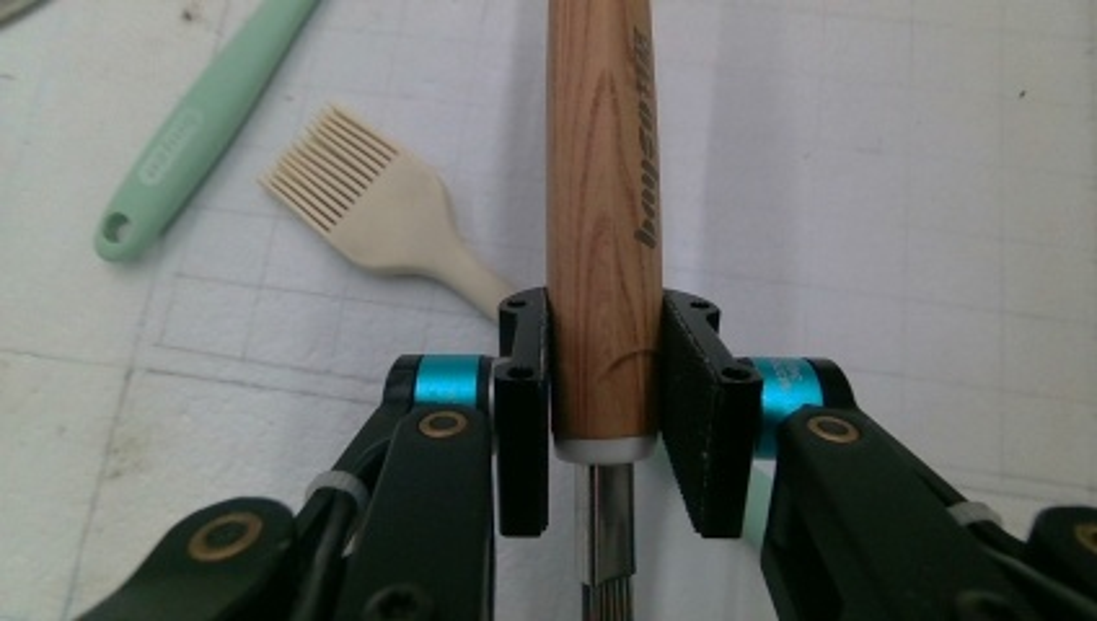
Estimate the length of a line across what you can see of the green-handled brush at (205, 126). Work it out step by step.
Real size ~ 1.7 cm
Edges: (179, 106), (228, 143)
Size in pixels = sqrt((228 - 179)**2 + (143 - 106)**2) = 61 px
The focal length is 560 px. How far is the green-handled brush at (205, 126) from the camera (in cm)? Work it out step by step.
Depth = focal length * real size / size in pixels = 560 * 1.7 / 61 = 15.6 cm
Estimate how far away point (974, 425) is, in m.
0.13
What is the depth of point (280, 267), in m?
0.15
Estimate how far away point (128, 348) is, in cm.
14.9
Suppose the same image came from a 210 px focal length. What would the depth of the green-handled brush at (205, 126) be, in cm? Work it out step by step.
Depth = focal length * real size / size in pixels = 210 * 1.7 / 61 = 5.9 cm
